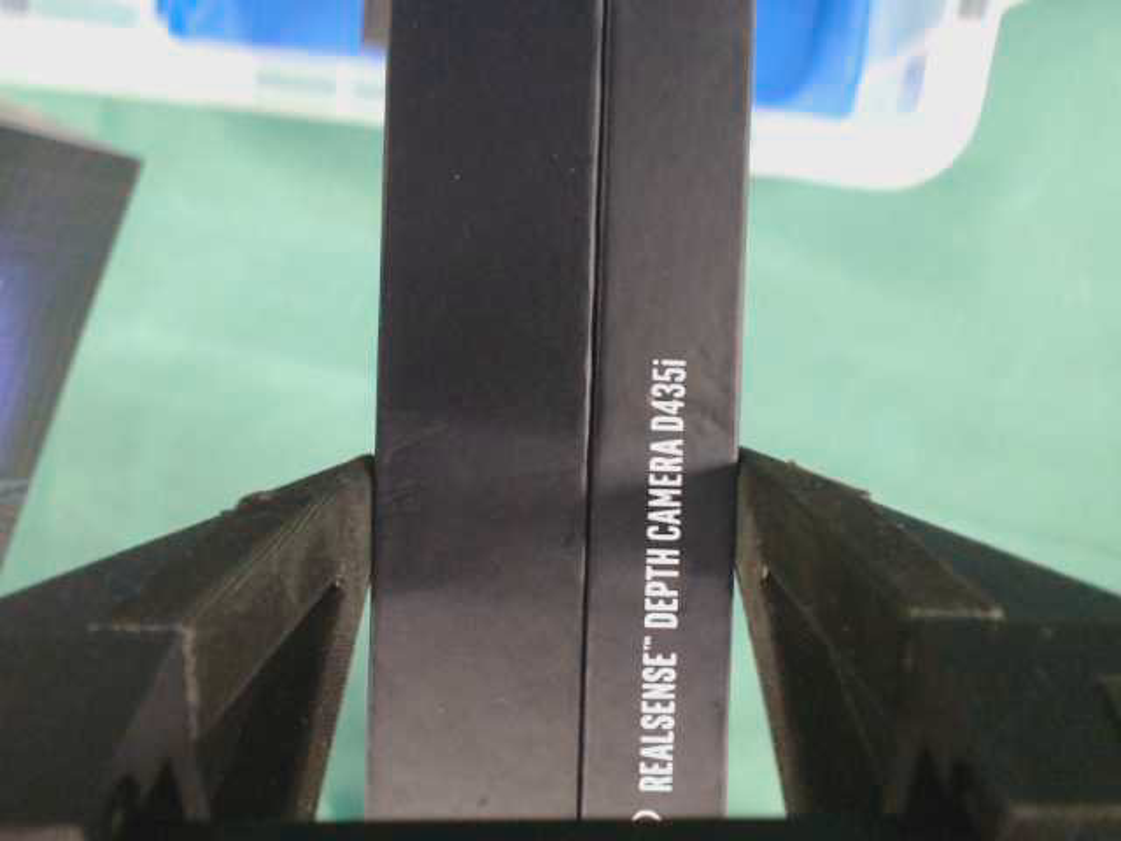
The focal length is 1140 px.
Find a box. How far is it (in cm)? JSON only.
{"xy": [675, 56], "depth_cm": 13.3}
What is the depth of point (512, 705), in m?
0.139
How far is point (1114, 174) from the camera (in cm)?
44.1
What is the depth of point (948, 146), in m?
0.302
